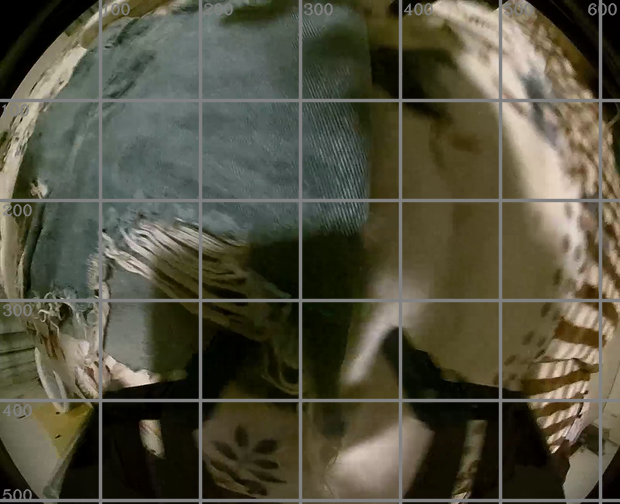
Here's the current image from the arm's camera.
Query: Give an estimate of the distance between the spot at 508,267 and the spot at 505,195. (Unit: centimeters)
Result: 6.4
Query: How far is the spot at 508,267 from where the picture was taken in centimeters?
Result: 15.1
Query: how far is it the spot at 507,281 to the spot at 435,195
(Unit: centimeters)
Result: 10.0
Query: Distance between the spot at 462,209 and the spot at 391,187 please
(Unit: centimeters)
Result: 6.3
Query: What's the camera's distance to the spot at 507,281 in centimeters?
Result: 15.0
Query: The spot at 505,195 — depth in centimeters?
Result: 15.2
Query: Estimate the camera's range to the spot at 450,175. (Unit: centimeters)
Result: 15.6
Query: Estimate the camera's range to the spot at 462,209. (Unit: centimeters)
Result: 15.4
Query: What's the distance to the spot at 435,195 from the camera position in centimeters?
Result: 15.5
